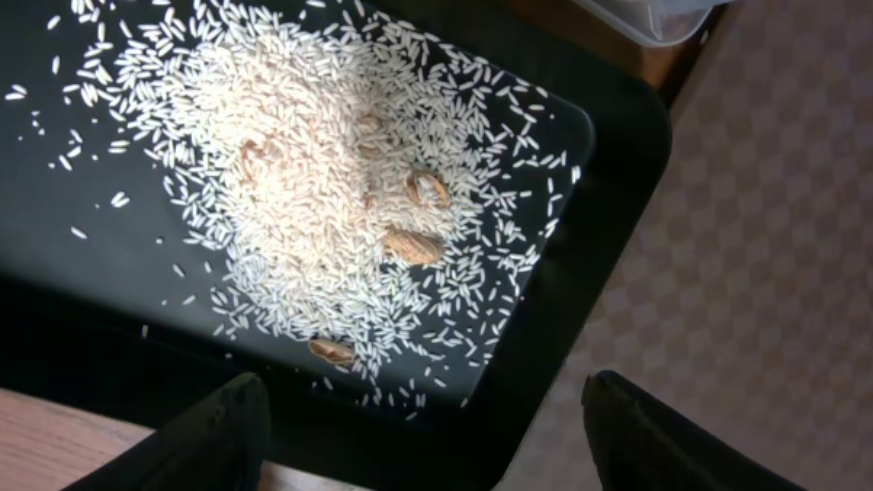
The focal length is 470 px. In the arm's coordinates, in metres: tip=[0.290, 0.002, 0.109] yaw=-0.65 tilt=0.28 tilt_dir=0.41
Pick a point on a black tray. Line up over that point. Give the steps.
Black tray: pixel (50, 345)
Where the gripper would land: (385, 253)
Error right in the picture ≈ -0.132 m
Error up in the picture ≈ -0.030 m
Picture right, in the arm's axes = (cos(yaw), sin(yaw)) = (cos(-0.65), sin(-0.65)) = (0.796, -0.605)
Picture up, in the arm's axes = (-sin(yaw), cos(yaw)) = (0.605, 0.796)
Move = error right × picture right + error up × picture up = -0.132 × (0.796, -0.605) + (-0.030) × (0.605, 0.796) = (-0.123, 0.056) m
Target = tip + move = (0.290, 0.002) + (-0.123, 0.056) = (0.167, 0.058) m
Length of the move = √((-0.123)² + 0.056²) = 0.135 m
Lined up already (within 0.02 m)? 0.135 ≥ 0.02, so no
